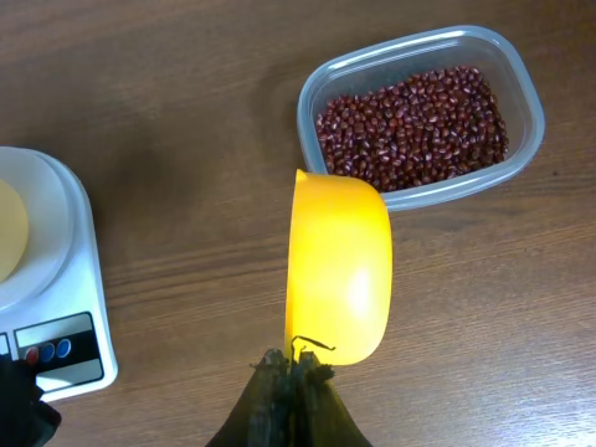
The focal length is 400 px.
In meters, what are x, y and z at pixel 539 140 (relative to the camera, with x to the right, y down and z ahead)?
(0.159, -0.054, 0.265)

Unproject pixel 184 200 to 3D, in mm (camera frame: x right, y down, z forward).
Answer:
(-101, -20, 358)

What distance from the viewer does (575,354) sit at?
303 mm

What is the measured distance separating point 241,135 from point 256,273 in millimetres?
126

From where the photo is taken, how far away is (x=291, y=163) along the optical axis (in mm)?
357

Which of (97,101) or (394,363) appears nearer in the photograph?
(394,363)

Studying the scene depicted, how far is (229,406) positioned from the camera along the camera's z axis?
12.53 inches

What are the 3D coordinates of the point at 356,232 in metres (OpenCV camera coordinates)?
(0.015, 0.002, 0.101)

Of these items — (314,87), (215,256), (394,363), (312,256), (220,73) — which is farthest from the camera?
(220,73)

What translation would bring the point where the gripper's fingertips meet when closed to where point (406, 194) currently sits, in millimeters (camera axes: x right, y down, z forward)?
(72, -54, 170)

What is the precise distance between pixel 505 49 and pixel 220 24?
0.858 feet

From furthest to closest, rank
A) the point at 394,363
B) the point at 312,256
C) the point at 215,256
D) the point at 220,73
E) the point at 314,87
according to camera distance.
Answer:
the point at 220,73, the point at 215,256, the point at 394,363, the point at 314,87, the point at 312,256

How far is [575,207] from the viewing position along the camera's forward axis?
32.5cm

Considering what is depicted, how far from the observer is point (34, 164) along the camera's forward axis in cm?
33.7

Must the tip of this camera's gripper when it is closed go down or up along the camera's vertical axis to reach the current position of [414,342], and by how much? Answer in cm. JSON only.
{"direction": "down", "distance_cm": 5.8}

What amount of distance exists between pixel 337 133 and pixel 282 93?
0.09 metres

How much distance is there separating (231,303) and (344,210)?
25.1cm

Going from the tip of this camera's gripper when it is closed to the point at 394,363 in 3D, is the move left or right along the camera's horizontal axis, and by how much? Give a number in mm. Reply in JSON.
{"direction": "right", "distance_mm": 76}

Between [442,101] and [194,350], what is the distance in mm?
279

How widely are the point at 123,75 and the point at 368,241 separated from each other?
0.38 meters

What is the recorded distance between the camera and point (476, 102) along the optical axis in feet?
1.00

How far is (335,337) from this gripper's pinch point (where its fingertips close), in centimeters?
1.4

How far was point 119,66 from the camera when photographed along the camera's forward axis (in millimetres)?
396

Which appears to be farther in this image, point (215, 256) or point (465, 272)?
point (215, 256)

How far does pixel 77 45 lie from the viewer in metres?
0.41

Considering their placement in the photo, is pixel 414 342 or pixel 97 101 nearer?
pixel 414 342

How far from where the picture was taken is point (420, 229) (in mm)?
333
